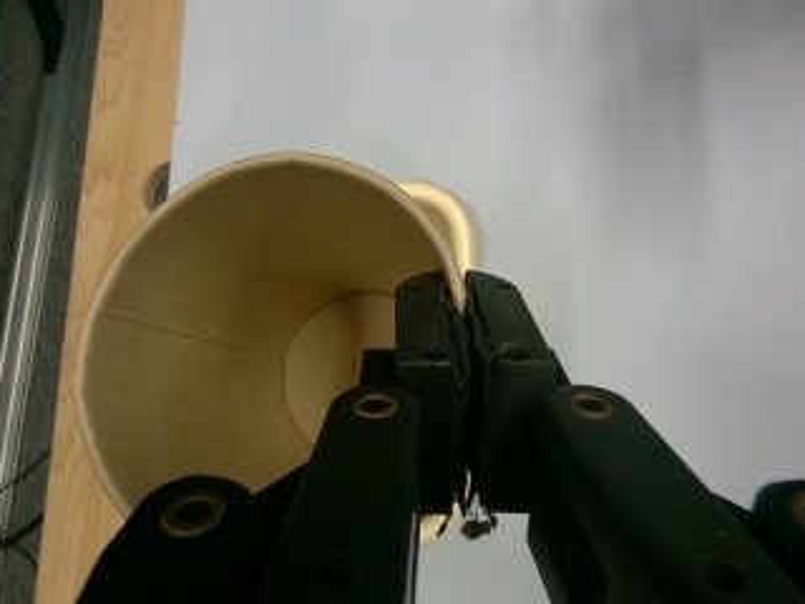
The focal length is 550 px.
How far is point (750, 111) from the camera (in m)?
0.373
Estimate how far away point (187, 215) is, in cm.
11.8
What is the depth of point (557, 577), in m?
0.072
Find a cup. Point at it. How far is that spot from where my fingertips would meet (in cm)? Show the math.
Where the fingertips would meet: pixel (446, 338), depth ~ 11.4 cm
Cup: pixel (257, 330), depth ~ 17.0 cm
Ahead = object depth - fingertip depth = 17.0 - 11.4 = 5.6 cm
Right of the fingertips ~ -5.4 cm
Down from the fingertips ~ 0.1 cm
Distance = sqrt(ahead**2 + right**2 + down**2) = sqrt(5.6**2 + (-5.4)**2 + 0.1**2) = 7.8 cm
